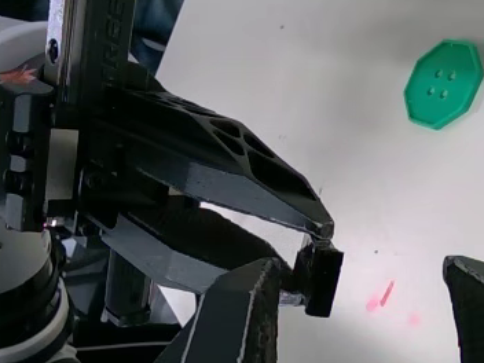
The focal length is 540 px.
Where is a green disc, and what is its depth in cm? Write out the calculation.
Position in the image: (448, 73)
Edge pixels: (423, 124), (464, 42)
Span in pixels = √((464 - 423)² + (124 - 42)²) = 92 px
Actual span ≈ 4.3 cm
Depth = focal length × actual span / span in pixels = 540 × 4.3 / 92 = 25.2 cm
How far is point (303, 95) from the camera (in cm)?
37.2
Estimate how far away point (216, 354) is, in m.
0.067
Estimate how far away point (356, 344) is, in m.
0.279
